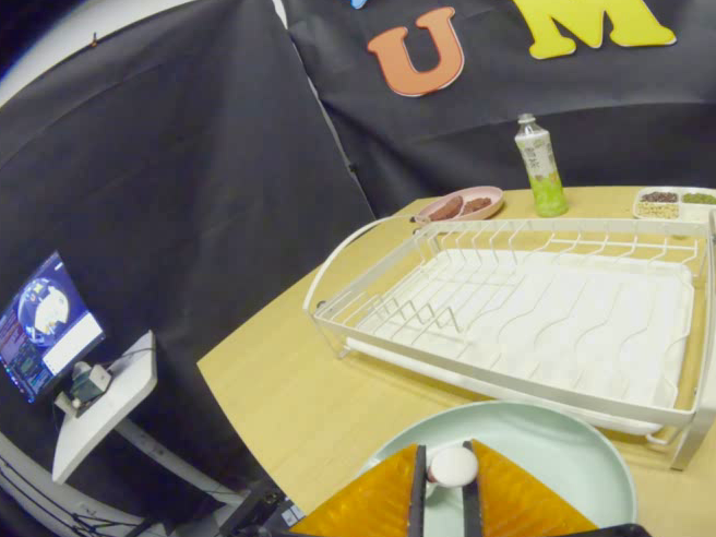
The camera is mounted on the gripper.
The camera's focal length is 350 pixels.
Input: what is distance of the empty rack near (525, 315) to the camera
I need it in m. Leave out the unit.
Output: 0.32
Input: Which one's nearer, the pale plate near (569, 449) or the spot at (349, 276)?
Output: pale plate near (569, 449)
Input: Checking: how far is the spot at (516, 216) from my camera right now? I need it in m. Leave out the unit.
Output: 0.62
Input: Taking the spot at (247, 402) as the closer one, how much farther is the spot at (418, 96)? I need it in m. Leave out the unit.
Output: 0.43
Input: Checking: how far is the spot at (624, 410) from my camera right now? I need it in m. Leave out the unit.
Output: 0.14
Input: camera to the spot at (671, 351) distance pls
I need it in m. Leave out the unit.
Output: 0.19
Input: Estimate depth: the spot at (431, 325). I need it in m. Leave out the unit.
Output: 0.38
